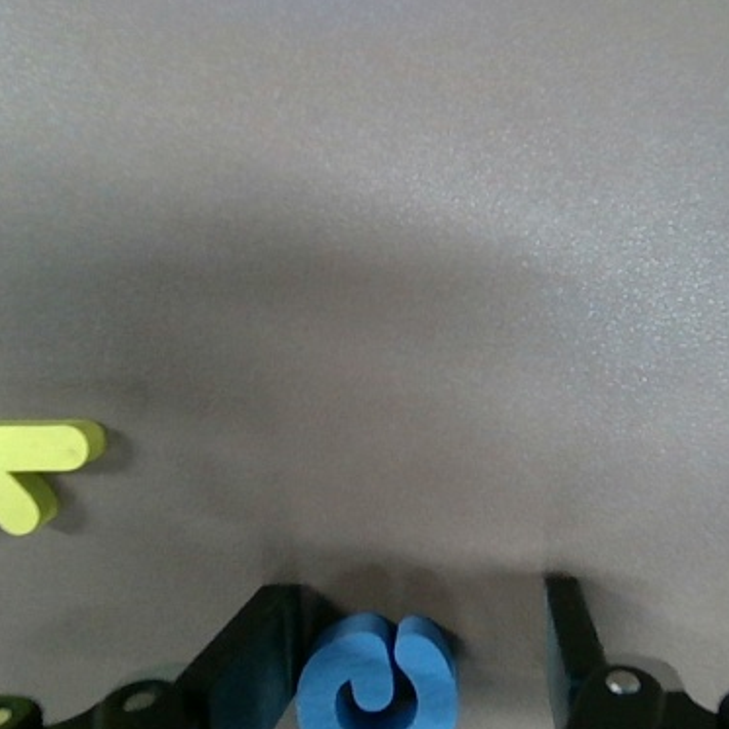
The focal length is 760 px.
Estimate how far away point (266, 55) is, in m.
0.140
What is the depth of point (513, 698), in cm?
15.4
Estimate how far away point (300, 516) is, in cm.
14.8
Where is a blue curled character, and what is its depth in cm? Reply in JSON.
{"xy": [378, 696], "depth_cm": 14.2}
